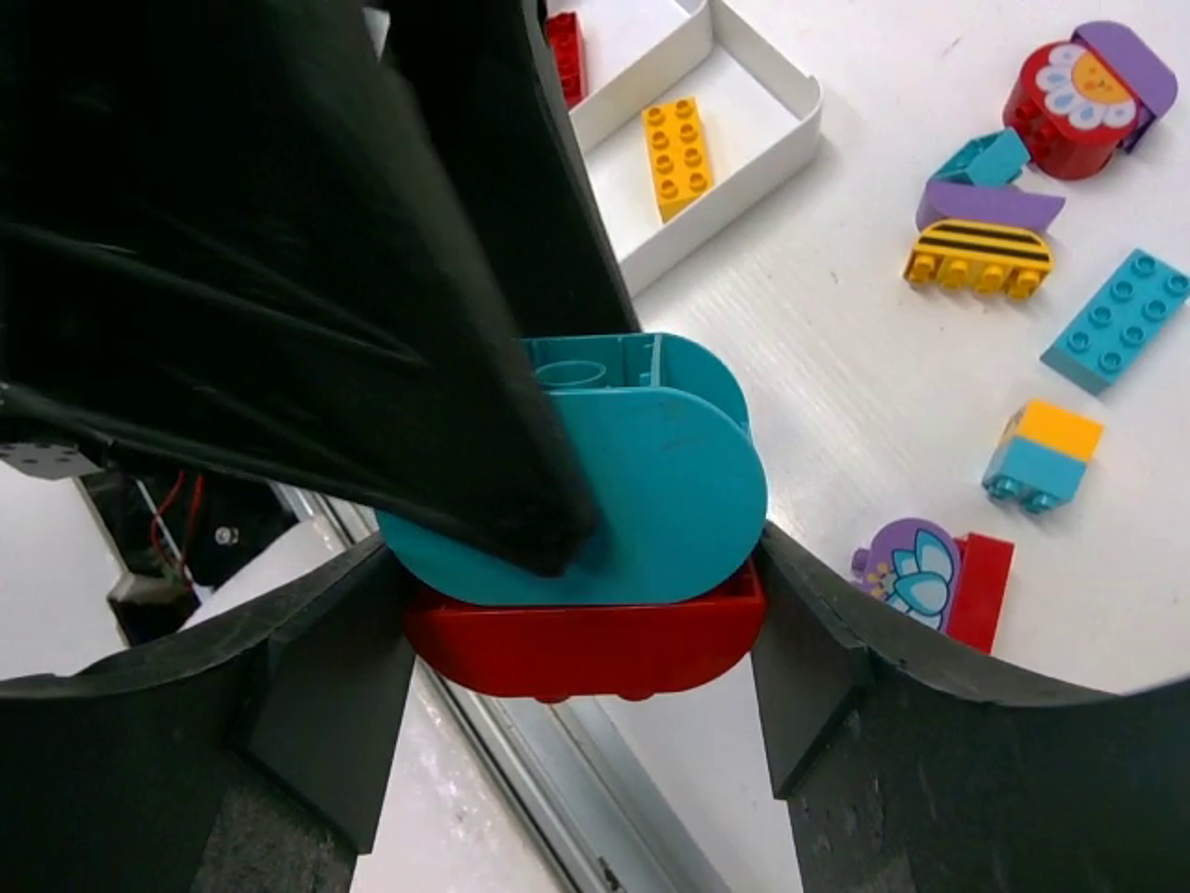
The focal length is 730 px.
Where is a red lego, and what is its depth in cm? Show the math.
Pixel: (634, 652)
Opposite edges: (417, 651), (760, 624)
Span in the image = sqrt((760 - 417)^2 + (651 - 624)^2) = 344 px
True span: about 6.0 cm
Depth = focal length * true span / span in the image = 730 * 6.0 / 344 = 12.7 cm
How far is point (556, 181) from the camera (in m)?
0.134
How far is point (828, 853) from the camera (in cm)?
8.8
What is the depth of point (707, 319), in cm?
40.2
